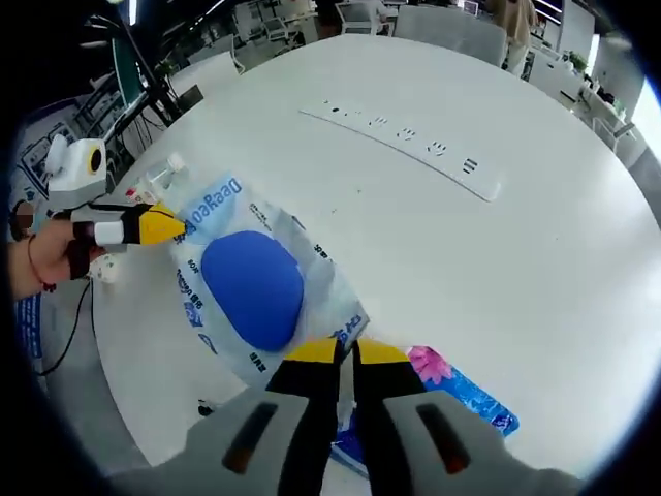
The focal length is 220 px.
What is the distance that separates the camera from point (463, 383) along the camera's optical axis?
0.11 metres

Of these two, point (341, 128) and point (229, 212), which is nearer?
point (229, 212)

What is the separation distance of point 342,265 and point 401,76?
38.8 cm

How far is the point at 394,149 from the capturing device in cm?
22.7

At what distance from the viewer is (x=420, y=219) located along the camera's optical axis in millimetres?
183

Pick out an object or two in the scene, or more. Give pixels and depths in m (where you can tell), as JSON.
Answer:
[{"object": "white table", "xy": [536, 269]}, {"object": "plastic bag", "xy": [254, 285], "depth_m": 0.153}]

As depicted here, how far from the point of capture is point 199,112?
404 mm

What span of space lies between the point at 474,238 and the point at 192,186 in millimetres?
353

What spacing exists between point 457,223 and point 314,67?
489 mm

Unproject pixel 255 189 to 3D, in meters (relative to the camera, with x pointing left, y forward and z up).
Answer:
(0.097, 0.227, 0.058)

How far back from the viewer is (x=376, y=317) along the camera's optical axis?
15.3cm

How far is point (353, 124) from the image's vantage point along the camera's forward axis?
256 millimetres

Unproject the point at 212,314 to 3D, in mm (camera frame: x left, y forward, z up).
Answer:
(109, 153, -62)

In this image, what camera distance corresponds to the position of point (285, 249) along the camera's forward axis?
0.17m

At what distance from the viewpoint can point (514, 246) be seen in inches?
6.21

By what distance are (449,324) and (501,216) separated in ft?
0.40

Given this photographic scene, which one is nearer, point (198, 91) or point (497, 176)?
point (497, 176)
